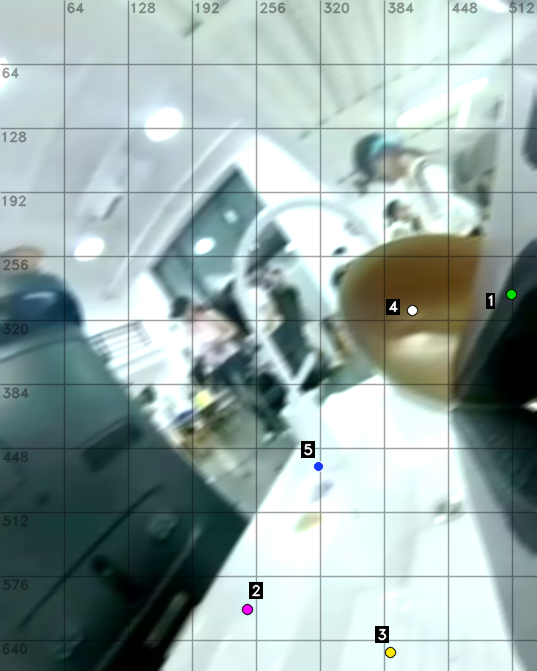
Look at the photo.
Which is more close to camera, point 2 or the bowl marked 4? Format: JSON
{"answer": "bowl marked 4"}

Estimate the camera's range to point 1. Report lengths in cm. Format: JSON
{"answer_cm": 4.5}

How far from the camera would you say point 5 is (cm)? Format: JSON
{"answer_cm": 35.9}

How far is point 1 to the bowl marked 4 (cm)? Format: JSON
{"answer_cm": 8.9}

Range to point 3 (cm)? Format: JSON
{"answer_cm": 9.0}

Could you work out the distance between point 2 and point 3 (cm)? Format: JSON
{"answer_cm": 14.3}

